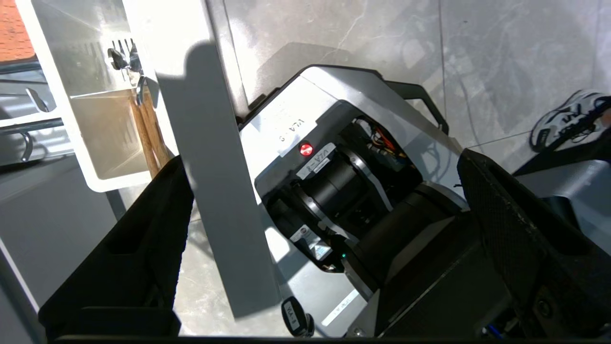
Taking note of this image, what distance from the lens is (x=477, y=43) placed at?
1119mm

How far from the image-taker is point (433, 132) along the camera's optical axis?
2.690 feet

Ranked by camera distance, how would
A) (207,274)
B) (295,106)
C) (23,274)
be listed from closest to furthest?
(23,274)
(295,106)
(207,274)

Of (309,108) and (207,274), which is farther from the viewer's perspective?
(207,274)

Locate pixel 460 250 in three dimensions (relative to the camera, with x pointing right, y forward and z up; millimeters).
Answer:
(171, 333, -80)

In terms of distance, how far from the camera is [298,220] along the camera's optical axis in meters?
0.793

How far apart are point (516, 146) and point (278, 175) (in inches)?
45.97

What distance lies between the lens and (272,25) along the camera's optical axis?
0.912m

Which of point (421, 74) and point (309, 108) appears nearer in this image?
point (309, 108)

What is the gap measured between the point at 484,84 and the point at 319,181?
851mm

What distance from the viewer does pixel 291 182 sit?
75.1cm

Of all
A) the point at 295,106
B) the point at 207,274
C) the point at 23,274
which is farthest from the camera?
the point at 207,274

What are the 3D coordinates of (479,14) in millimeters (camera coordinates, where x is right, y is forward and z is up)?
(628, 1088, 579)

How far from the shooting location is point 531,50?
3.928 ft

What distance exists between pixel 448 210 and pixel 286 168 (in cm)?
39.1

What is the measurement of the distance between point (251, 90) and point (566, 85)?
134.8 cm

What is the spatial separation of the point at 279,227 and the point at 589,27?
4.994 ft

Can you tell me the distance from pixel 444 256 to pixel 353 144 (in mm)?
504

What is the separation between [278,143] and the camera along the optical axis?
702 millimetres

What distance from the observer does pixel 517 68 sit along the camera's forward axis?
1.203 metres

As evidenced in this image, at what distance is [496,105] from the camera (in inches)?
48.46

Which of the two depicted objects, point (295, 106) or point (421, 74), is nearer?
point (295, 106)

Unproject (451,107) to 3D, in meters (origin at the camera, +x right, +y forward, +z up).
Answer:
(0.565, 1.170, 0.263)
